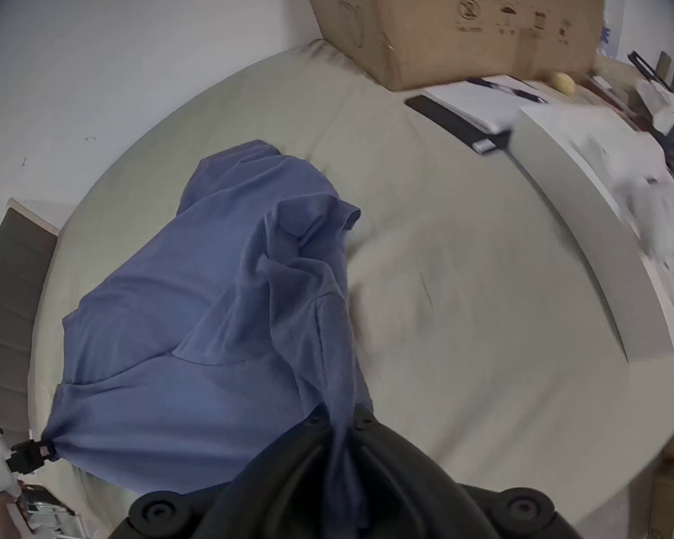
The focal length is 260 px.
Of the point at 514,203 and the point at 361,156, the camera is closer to the point at 514,203.
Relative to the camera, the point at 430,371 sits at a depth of 0.18 m.
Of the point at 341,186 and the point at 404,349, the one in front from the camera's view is the point at 404,349.
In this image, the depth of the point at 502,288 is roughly 0.19 m.
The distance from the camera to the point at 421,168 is 0.26 m.
